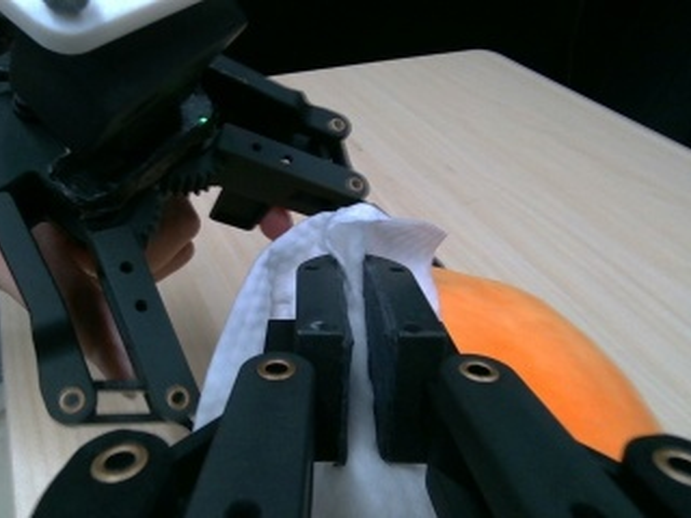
* **the spot at column 672, row 50 distance from lens:** 140 cm.
* **the wipe near column 277, row 292 depth estimate:** 11 cm.
* **which nearer the spot at column 305, row 413 vs the spot at column 180, row 191:** The spot at column 305, row 413.
* **which nearer the spot at column 443, row 303 vs the spot at column 681, row 134:** The spot at column 443, row 303.
* **the wipe near column 277, row 292 to the spot at column 72, row 50 straight line:** 7 cm.
* **range to the spot at column 72, row 50:** 9 cm.
* **real distance the spot at column 443, row 303 to the spot at column 681, row 134:** 174 cm.
